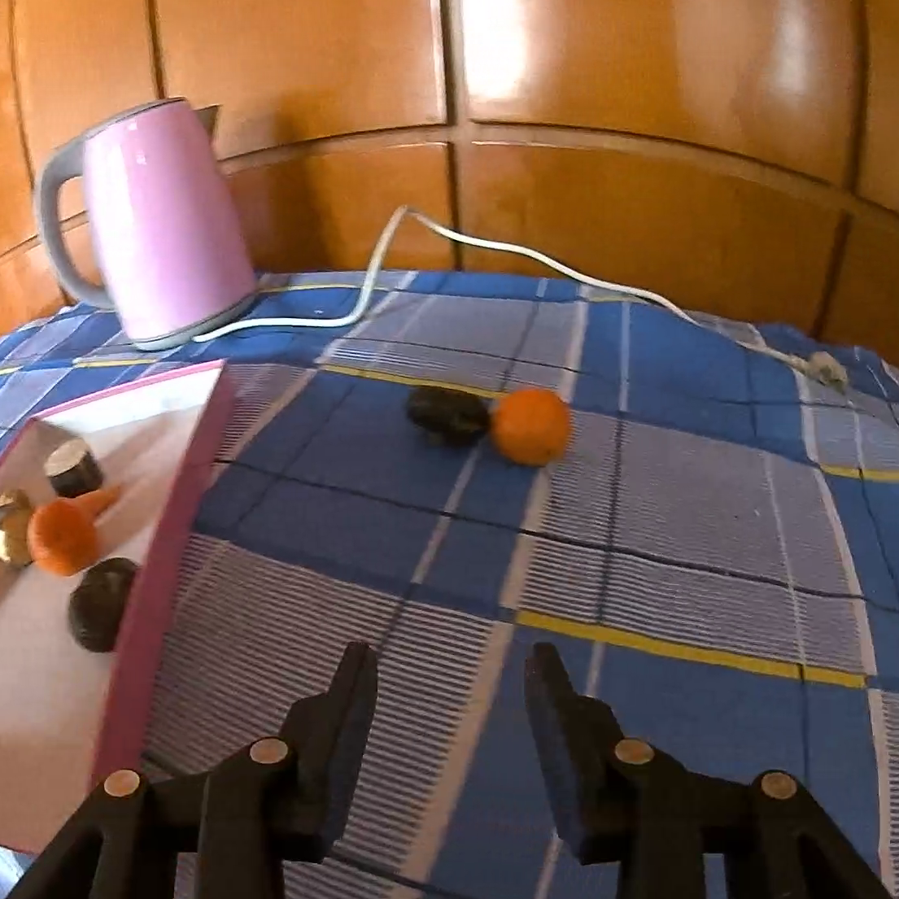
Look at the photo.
Depth-wise, of the dark fruit seen at (447, 415) and the tray seen at (168, 541), the nearer is the tray.
The dark fruit seen at (447, 415) is approximately 1.1 inches in width.
End to end, the dark fruit seen at (447, 415) spans about 1.8 inches.
The 3D distance between the dark fruit seen at (447, 415) and the tray seen at (168, 541) comes to 5.8 inches.
